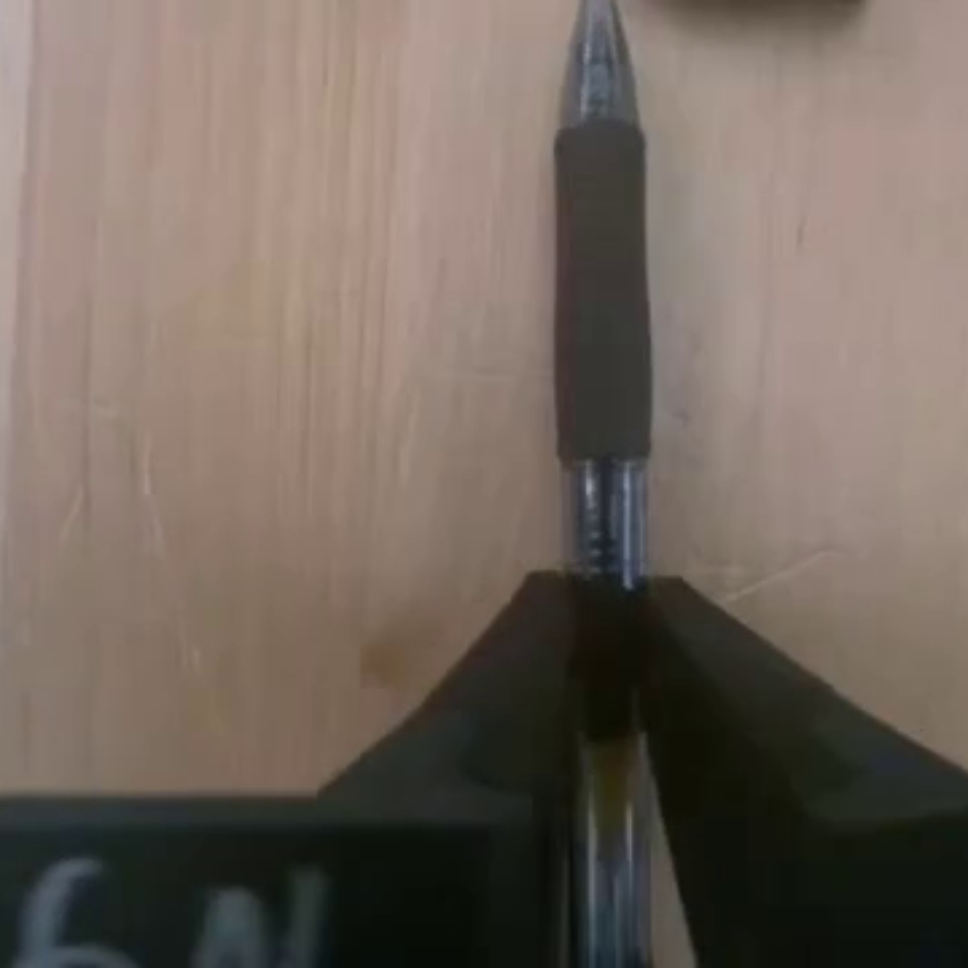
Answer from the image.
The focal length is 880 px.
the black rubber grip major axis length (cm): 3.4
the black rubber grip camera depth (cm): 8.9
